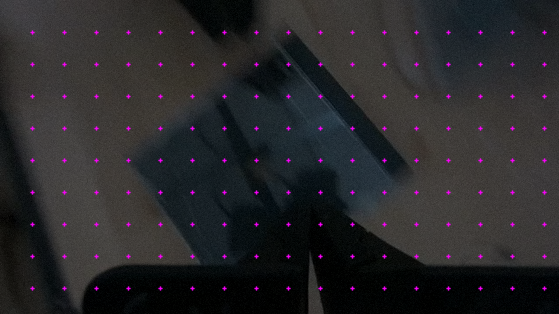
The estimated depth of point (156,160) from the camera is 19.9cm.
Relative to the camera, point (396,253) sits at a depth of 6.4cm.
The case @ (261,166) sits 19.4cm from the camera.
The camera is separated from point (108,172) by 20.1cm.
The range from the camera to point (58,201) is 20.1cm.
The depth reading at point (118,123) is 20.3cm.
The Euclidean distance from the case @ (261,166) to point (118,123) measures 10.9cm.
